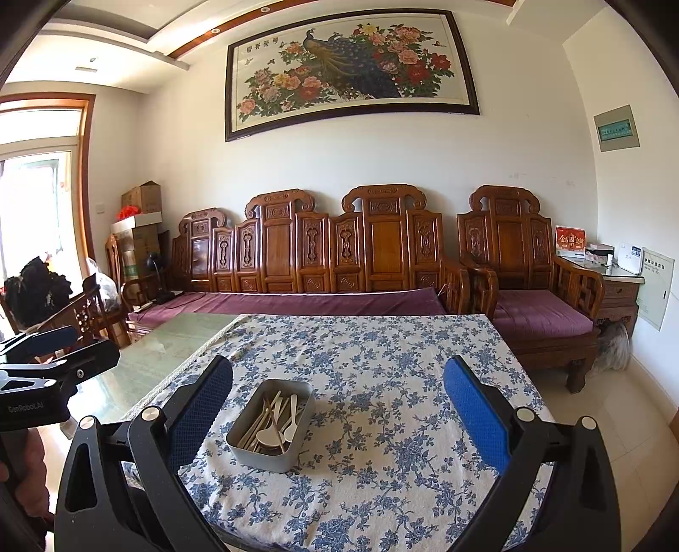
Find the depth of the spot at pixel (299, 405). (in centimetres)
52.4
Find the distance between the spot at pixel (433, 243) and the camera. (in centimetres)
149.4
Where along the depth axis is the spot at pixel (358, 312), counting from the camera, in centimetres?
127.7
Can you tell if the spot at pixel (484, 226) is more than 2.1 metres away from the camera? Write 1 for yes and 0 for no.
0
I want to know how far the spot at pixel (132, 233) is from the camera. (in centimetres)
159.2
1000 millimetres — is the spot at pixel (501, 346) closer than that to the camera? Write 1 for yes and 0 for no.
1
